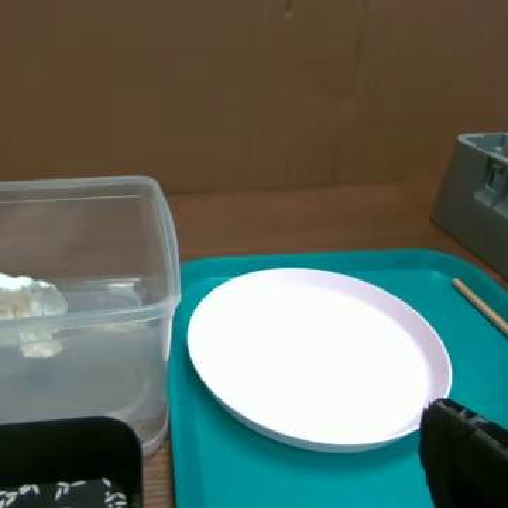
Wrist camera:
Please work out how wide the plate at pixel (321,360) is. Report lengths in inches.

7.1 inches

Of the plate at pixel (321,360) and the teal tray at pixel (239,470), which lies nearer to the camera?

the teal tray

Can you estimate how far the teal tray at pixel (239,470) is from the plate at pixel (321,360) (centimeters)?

10.9 centimeters

